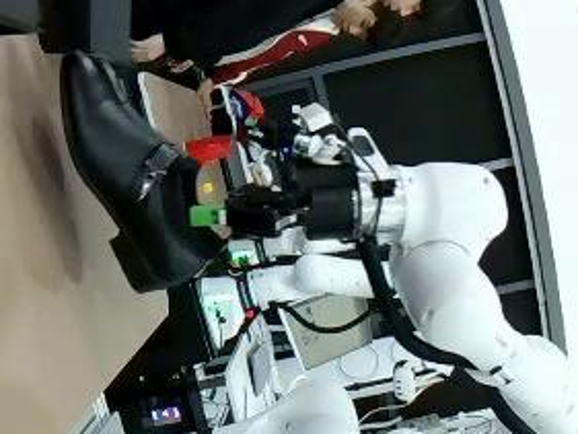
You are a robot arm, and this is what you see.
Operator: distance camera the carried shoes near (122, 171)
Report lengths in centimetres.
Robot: 77.0 cm
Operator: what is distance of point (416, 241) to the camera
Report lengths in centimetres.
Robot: 81.8 cm
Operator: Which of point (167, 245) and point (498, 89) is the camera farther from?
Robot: Point (498, 89)
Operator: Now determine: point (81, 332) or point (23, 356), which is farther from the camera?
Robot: Point (81, 332)
